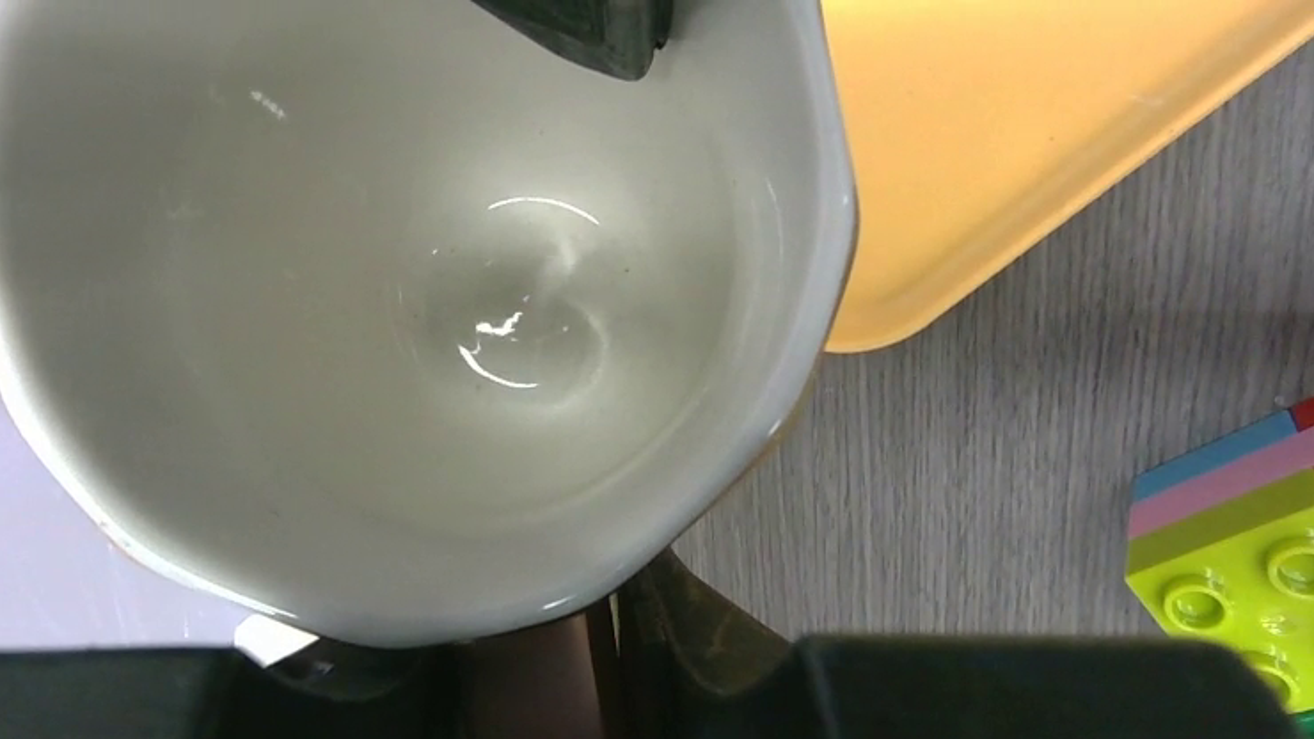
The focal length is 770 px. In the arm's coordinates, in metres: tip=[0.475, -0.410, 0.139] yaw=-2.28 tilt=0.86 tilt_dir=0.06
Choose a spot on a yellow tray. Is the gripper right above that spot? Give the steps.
Yellow tray: pixel (1011, 96)
Where the gripper would land: (797, 407)
Error right in the image ≈ 0.047 m
Error up in the image ≈ 0.084 m
Image right, in the arm's axes = (cos(yaw), sin(yaw)) = (cos(-2.28), sin(-2.28)) = (-0.651, -0.759)
Image up, in the arm's axes = (-sin(yaw), cos(yaw)) = (0.759, -0.651)
Move = error right * image right + error up * image up = 0.047 * (-0.651, -0.759) + 0.084 * (0.759, -0.651) = (0.033, -0.090) m
Target = tip + move = (0.475, -0.410) + (0.033, -0.090) = (0.508, -0.500) m
Distance to move = sqrt(0.033^2 + (-0.090)^2) = 0.096 m
Lined up (within 0.02 m)? 0.096 >= 0.02, so no
